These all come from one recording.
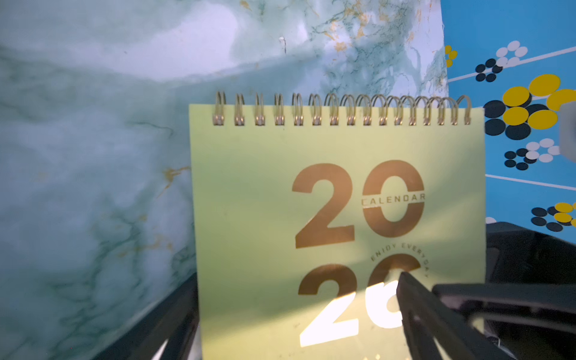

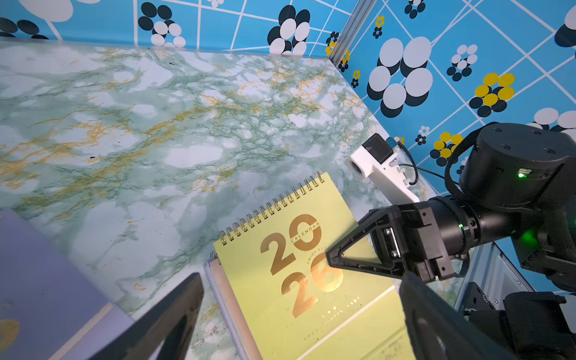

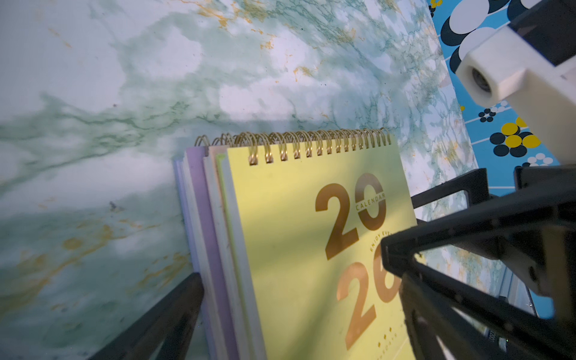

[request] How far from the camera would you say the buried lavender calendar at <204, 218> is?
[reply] 0.098 meters
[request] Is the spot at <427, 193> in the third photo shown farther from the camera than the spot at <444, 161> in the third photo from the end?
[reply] yep
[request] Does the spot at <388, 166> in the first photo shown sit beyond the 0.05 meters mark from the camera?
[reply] yep
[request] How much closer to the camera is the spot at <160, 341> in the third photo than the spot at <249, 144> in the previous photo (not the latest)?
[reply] 0.317 meters
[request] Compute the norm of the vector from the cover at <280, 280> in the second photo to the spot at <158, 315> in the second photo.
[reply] 0.160 meters
